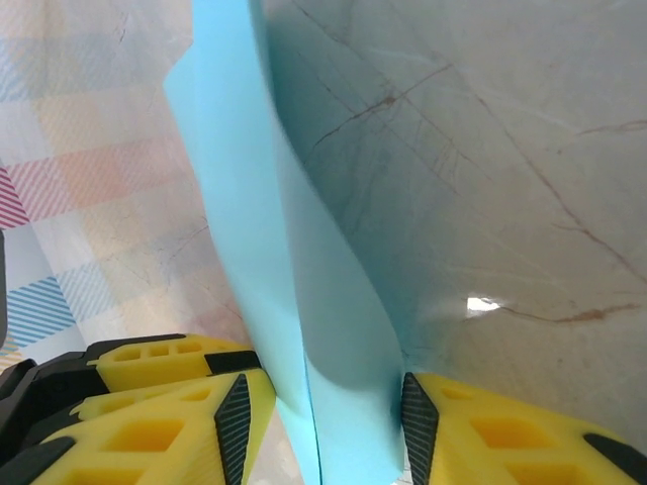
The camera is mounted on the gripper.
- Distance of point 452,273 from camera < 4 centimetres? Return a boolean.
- False
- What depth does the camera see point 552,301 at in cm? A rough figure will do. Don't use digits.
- Seven centimetres
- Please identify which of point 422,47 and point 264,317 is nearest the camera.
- Point 422,47
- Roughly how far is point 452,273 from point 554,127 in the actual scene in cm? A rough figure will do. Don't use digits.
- Three centimetres
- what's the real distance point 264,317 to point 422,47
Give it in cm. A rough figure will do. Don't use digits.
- Ten centimetres
